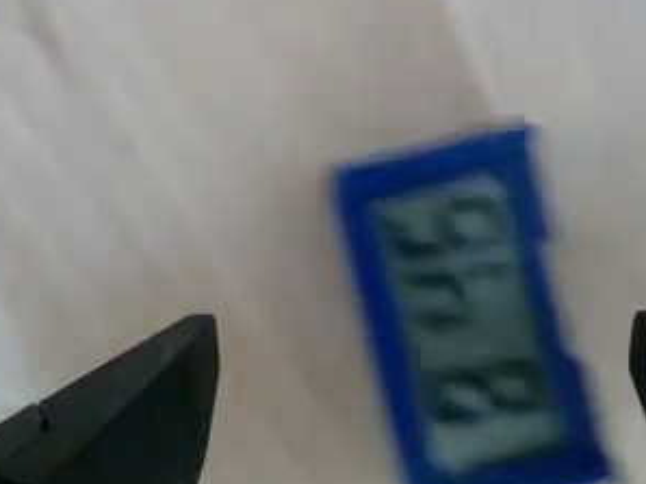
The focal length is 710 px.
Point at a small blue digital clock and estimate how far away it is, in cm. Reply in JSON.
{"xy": [441, 205], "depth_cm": 12.4}
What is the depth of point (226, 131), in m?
0.13
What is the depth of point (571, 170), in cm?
13.1
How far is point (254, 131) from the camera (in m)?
0.13
